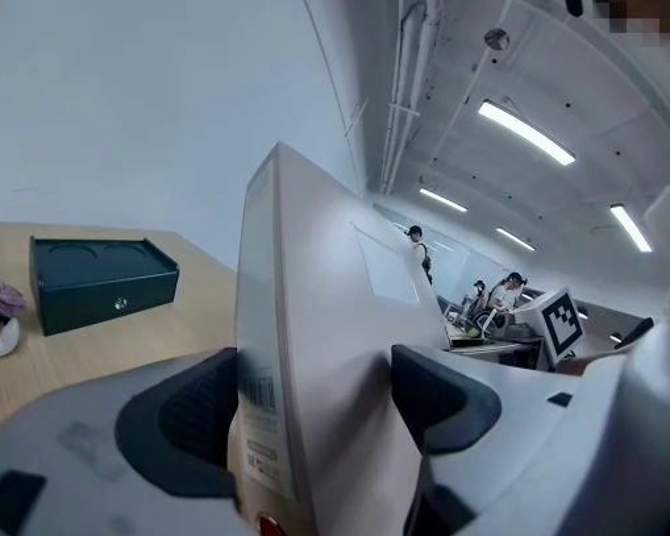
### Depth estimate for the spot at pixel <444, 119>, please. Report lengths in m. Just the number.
2.711

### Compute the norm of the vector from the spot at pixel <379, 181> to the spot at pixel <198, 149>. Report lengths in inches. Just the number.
184.3

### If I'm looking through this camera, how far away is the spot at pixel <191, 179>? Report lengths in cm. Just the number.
63.9

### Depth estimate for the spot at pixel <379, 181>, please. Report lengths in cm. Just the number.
463.0

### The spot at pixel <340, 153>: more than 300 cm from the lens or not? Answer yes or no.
no

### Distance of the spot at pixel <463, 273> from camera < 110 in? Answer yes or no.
no

